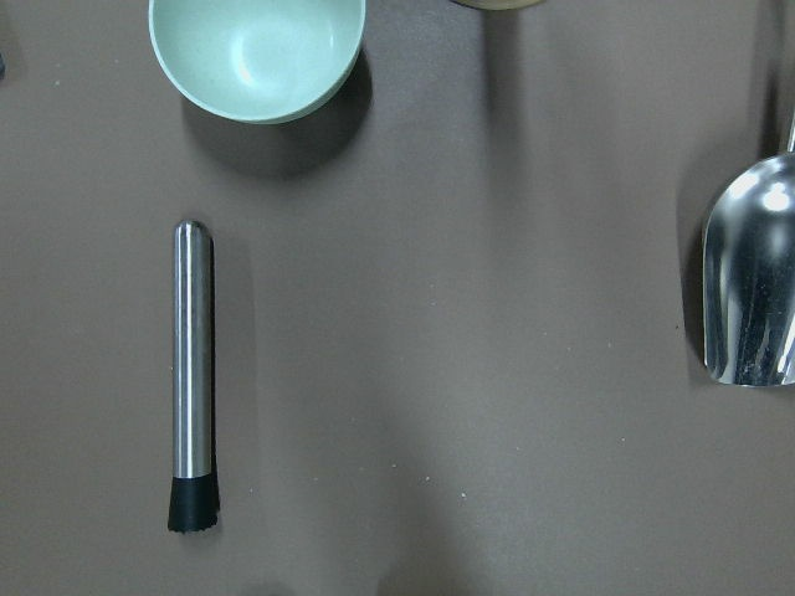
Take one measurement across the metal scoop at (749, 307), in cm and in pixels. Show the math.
True span ≈ 13.6 cm
Edges: (749, 169), (749, 385)
Span in the image = 385 - 169 = 216 px
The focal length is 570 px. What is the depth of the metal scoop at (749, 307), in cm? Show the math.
Distance = focal length * true span / span in the image = 570 * 13.6 / 216 = 35.9 cm
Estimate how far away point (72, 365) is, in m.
0.410
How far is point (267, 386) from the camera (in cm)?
40.1
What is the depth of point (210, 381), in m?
0.395
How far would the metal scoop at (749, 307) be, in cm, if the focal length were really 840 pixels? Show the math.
Distance = focal length * true span / span in the image = 840 * 13.6 / 216 = 52.9 cm
